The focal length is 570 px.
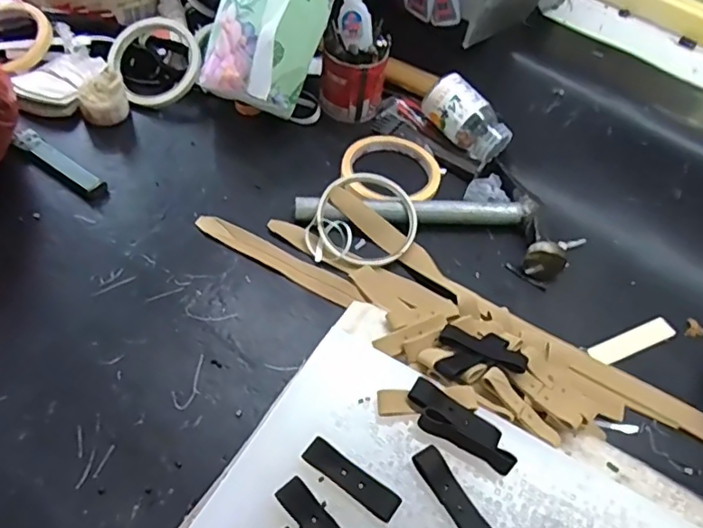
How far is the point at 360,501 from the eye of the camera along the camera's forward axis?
12.52 inches

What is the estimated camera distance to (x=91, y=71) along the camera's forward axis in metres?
0.57

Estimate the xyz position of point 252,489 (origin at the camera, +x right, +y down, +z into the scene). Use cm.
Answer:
(-5.4, 12.3, 31.3)

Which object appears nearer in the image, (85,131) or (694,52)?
(85,131)

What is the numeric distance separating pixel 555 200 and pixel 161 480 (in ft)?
1.40

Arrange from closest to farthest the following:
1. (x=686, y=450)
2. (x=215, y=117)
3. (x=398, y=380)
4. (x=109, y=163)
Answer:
(x=398, y=380) → (x=686, y=450) → (x=109, y=163) → (x=215, y=117)

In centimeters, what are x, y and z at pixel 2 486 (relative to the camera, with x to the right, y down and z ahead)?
(-20.9, 13.3, 34.2)

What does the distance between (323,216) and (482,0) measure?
26.0 centimetres

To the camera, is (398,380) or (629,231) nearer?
(398,380)

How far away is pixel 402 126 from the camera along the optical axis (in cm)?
59.5

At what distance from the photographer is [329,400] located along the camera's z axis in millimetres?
352

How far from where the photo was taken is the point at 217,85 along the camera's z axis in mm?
523

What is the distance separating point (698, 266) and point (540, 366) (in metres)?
0.23

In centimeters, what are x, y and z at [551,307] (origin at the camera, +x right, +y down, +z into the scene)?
(17.0, 3.7, 48.3)

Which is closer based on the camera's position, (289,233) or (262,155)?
(289,233)

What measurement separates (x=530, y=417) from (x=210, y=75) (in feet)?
1.30

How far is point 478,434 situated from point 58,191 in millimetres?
395

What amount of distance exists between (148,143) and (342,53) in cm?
20.3

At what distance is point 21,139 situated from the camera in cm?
51.2

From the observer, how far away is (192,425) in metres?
0.38

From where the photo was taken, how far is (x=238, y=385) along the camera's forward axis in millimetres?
404

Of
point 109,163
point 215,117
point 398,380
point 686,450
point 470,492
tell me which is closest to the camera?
point 470,492

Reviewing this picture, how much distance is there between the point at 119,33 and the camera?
0.58 metres
